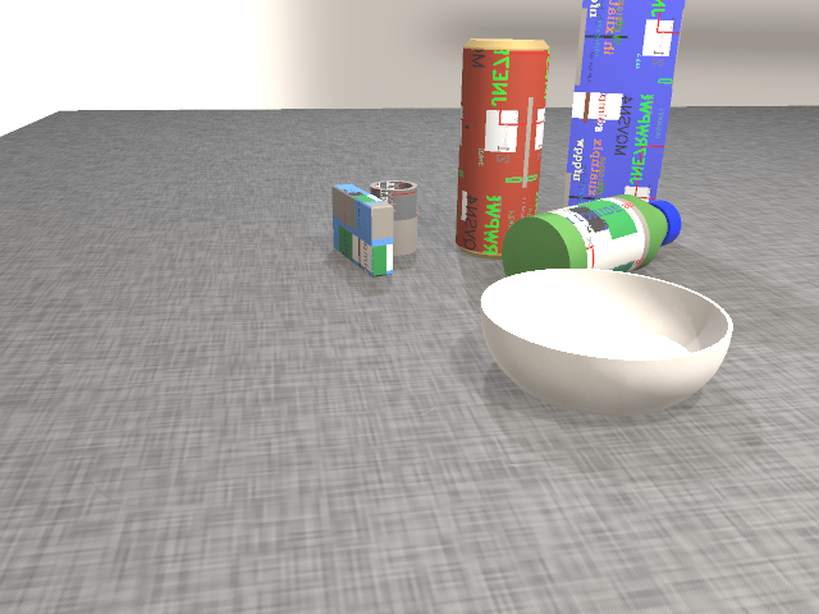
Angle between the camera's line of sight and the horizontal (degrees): 22
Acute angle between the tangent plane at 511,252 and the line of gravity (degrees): 0
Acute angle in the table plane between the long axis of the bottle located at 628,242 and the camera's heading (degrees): 49
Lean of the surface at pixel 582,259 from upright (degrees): 11
